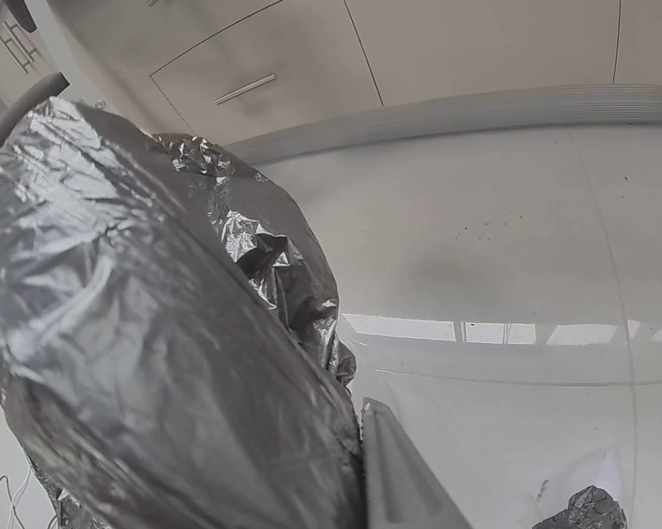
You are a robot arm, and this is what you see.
Looking at pixel 532,295 and pixel 186,14, what sits nearer the lens is pixel 532,295.
The camera sees pixel 253,39 at a depth of 41.7 cm.
The distance from the camera to pixel 418,54 is 37.5 cm.
